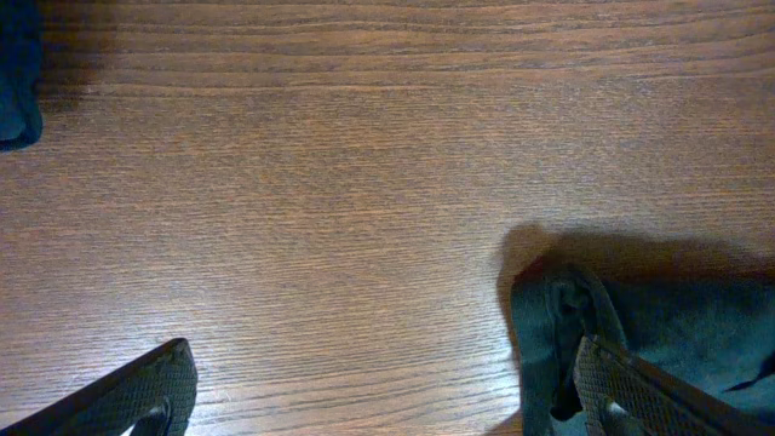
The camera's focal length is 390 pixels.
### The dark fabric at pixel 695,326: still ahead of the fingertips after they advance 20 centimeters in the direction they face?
No

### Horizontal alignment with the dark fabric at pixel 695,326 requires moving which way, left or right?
right

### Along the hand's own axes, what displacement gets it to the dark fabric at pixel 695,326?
Right 14.9 centimeters; down 5.7 centimeters; forward 7.6 centimeters

